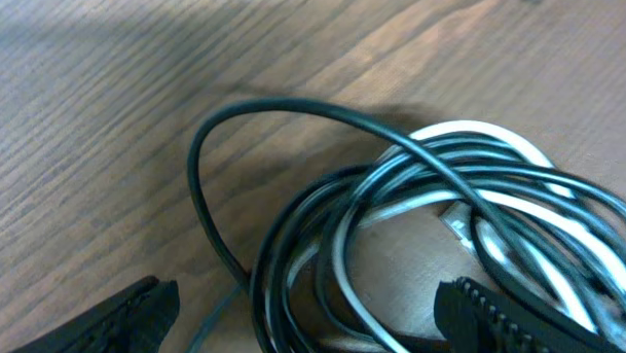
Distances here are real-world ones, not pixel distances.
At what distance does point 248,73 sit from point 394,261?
0.113 meters

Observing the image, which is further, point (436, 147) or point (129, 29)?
point (129, 29)

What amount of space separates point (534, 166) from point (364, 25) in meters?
0.104

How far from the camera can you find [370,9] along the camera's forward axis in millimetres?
167

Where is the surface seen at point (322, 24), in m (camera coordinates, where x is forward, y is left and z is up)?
(0.167, -0.005, 0.076)

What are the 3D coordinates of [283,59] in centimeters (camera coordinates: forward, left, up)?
(16.6, 1.5, 5.8)

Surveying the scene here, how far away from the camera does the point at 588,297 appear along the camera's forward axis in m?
0.102

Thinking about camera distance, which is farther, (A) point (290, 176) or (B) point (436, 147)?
(A) point (290, 176)

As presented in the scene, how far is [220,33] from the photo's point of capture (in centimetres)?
17.1

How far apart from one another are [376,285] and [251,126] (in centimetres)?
9.3

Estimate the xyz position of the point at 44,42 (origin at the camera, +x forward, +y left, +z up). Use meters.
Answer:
(0.179, 0.146, 0.073)

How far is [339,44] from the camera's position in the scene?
0.165 metres

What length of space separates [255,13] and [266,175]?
0.280 ft

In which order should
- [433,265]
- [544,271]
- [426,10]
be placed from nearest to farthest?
[544,271]
[433,265]
[426,10]

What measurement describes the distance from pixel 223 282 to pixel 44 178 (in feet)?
0.350

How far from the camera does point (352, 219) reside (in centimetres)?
11.8

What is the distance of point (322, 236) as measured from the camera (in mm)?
123

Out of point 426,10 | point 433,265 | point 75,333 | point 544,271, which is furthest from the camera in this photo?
point 426,10

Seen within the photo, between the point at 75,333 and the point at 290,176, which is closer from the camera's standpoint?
the point at 75,333

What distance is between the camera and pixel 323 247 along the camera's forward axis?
122mm

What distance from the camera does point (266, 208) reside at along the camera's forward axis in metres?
0.152

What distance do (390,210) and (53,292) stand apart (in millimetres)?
159

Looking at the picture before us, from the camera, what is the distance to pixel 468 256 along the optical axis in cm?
14.2
